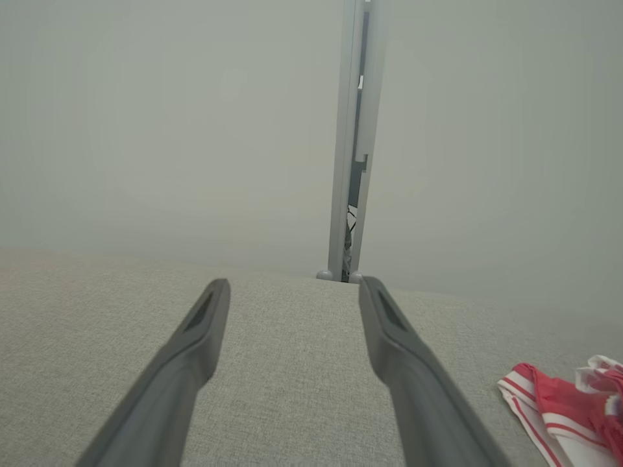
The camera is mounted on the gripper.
[request] Pixel column 565, row 184 — depth? Answer in cm.
[reply] 63.2 cm
[request] Tell me: pixel column 88, row 366 or pixel column 183, row 216, which is nearer the camera?
[reply] pixel column 88, row 366
[request] How much distance lies between pixel column 379, row 44 and pixel column 226, row 181, point to point? Answer in cm.
[reply] 40.4 cm
